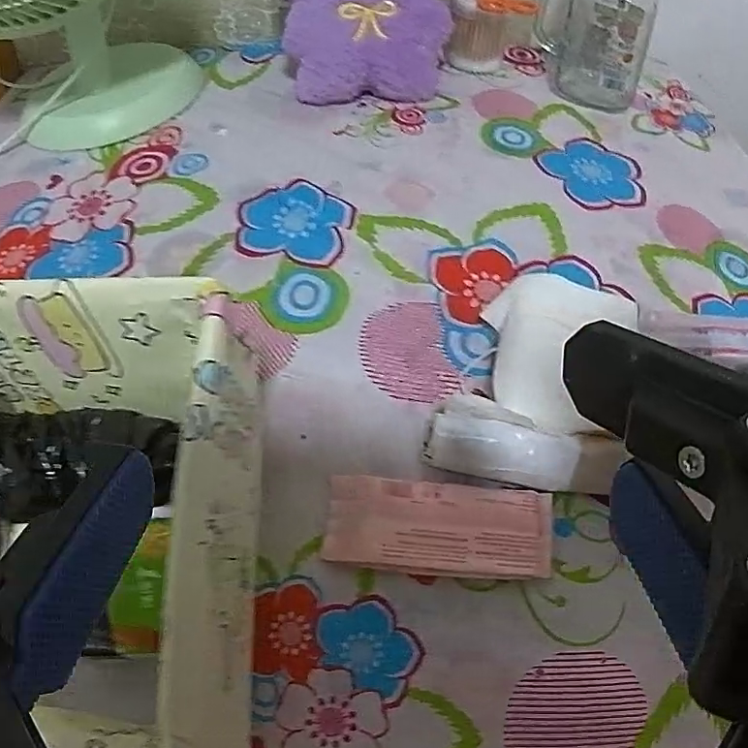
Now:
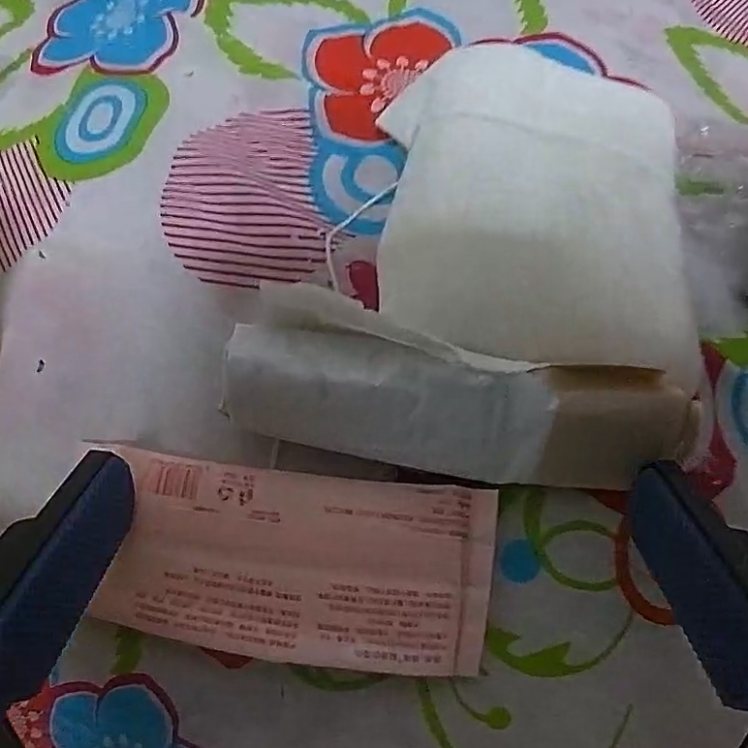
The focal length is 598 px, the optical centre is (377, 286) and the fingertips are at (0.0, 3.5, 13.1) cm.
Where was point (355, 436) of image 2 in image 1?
[490, 467]
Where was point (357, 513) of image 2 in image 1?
[491, 501]
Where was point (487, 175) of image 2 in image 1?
[546, 346]
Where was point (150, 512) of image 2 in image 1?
[388, 504]
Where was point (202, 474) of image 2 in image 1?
[413, 486]
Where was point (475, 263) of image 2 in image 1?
[541, 389]
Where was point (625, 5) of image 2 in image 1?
[615, 231]
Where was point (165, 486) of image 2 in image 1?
[394, 492]
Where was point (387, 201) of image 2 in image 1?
[489, 358]
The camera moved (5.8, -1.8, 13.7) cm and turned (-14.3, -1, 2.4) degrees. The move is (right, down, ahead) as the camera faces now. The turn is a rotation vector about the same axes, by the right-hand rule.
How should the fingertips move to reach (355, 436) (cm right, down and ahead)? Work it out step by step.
In image 1: (490, 467)
Lens distortion: too large to triangulate
Estimated depth ≈ 11.3 cm
Right of the camera = (x − centre x) × depth / focal length = (355 − 377) × 11.3 / 598 = -0.4 cm
Down from the camera = (y − centre y) × depth / focal length = (436 − 286) × 11.3 / 598 = 2.8 cm
Offset = (right, down, depth) − fingertips = (-0.4, 2.8, 11.3) − (0.0, 3.5, 13.1) = (-0.4, -0.7, -1.8) cm
Between the fingers? maybe
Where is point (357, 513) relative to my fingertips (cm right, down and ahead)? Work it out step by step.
In image 1: (491, 501)
Lens distortion: small
Corrected for the turn = (491, 501) rotated by (14.3, 1, -2.4) degrees = (501, 339)
Parallax in y = 339 − 513 = -174 px
Pixels from centre = 339 − 286 = 53 px
Depth = (focal length × move down − pixels from centre × move ahead) / parallax = (598 × (-1.8) − 53 × 13.7) / (-174) = (-1076.4 − 726.1) / (-174) = -1802.5 / (-174) = 10.4 cm
Right of the camera ≈ -0.4 cm
Down from the camera ≈ 4.1 cm
Offset = (right, down, depth) − fingertips = (-0.4, 4.1, 10.4) − (0.0, 3.5, 13.1) = (-0.4, 0.6, -2.7) cm
Between the fingers? maybe
